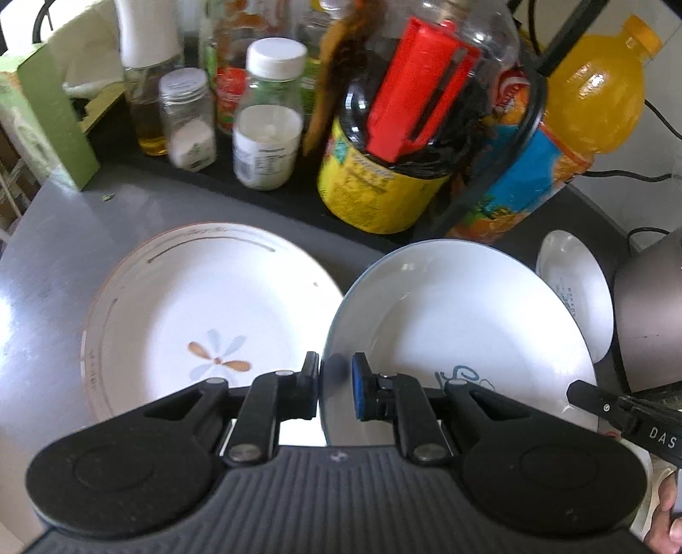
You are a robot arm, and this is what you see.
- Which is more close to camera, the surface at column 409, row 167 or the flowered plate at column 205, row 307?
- the surface at column 409, row 167
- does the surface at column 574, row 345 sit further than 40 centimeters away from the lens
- nope
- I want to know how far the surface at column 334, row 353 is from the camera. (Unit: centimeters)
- 15.2 centimeters
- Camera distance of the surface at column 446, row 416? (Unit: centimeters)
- 8.7 centimeters
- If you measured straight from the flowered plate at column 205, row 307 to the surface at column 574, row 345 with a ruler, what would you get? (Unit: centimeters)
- 27.8 centimeters
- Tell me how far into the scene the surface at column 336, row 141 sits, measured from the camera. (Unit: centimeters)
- 21.7 centimeters
